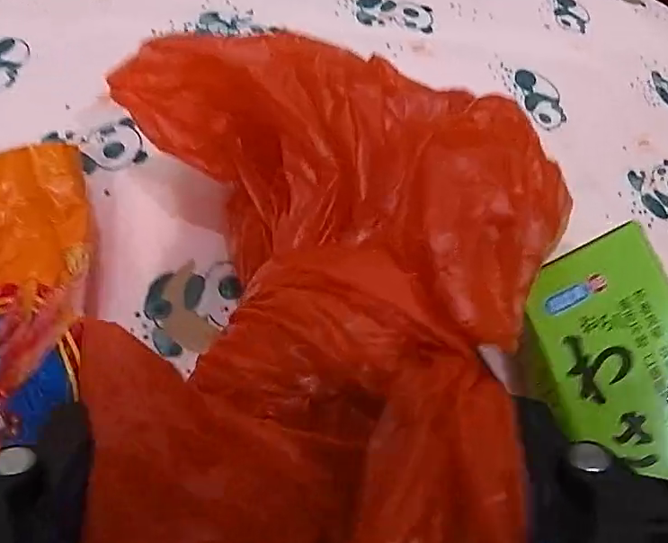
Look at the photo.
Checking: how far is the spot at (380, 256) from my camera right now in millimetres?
86
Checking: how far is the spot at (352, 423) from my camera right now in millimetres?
78
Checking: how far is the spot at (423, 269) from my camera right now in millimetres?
84
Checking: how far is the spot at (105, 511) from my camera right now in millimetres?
67
